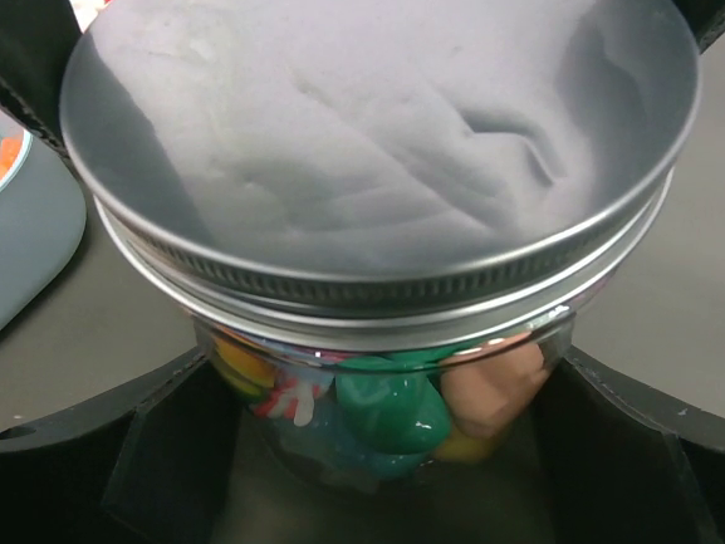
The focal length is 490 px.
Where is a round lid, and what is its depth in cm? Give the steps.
Position in the image: (322, 145)
Edges: (67, 145), (681, 145)
Apparent span = 681 - 67 = 614 px
Physical span: about 8.2 cm
Depth = focal length * physical span / apparent span = 490 * 8.2 / 614 = 6.5 cm
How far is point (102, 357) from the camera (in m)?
0.14
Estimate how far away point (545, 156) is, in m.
0.07
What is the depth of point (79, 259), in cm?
16.3
